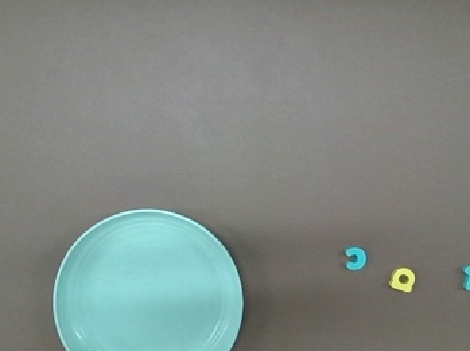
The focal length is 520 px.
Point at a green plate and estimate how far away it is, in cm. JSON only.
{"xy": [148, 291], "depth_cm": 56.5}
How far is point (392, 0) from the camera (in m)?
0.563
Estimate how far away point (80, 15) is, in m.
0.556
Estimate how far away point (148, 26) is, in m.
0.558
